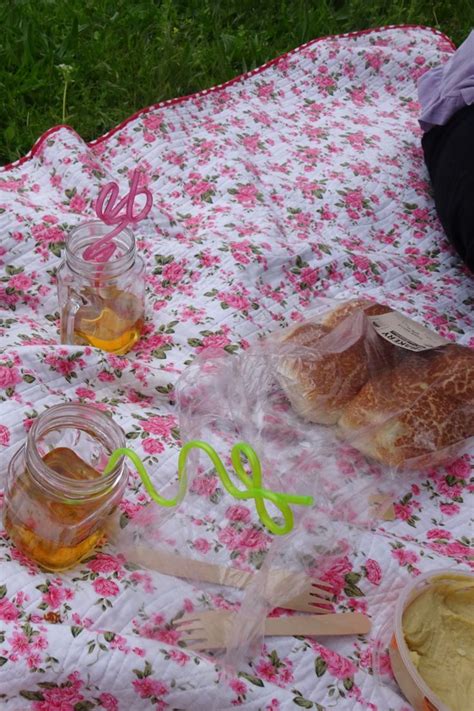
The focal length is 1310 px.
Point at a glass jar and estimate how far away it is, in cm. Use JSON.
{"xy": [101, 291], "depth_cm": 110.9}
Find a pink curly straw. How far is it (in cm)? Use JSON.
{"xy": [115, 217], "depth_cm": 111.2}
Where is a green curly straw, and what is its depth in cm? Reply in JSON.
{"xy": [226, 482], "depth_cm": 86.4}
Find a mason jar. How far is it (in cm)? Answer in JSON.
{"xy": [63, 485], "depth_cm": 88.3}
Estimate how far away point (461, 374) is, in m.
1.079
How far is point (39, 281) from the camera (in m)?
1.177
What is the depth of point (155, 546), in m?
0.952
